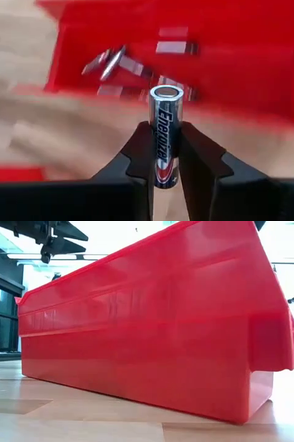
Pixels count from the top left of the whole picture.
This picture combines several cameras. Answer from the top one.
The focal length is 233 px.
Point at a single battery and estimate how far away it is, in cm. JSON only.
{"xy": [165, 135], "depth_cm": 9.5}
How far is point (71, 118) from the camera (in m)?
0.34
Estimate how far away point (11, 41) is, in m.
0.42
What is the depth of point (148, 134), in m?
0.09
